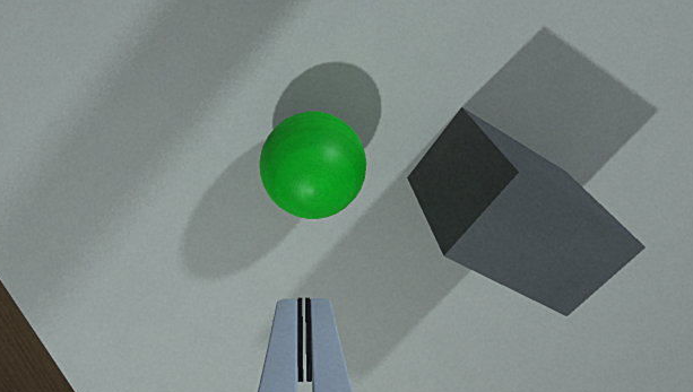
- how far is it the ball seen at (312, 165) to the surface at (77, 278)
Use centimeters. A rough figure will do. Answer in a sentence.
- The real-world distance between the ball seen at (312, 165) and the surface at (77, 278) is approximately 19 cm.
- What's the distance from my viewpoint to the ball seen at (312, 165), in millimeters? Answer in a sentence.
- The ball seen at (312, 165) lies at roughly 242 mm from the camera.
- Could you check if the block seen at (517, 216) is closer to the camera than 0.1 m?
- Nope.
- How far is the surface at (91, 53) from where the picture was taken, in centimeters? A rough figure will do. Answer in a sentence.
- From the lens, the surface at (91, 53) is about 25 cm away.
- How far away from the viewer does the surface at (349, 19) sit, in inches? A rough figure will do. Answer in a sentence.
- The estimated depth of the surface at (349, 19) from the camera is 10 in.
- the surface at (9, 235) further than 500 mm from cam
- Nope.
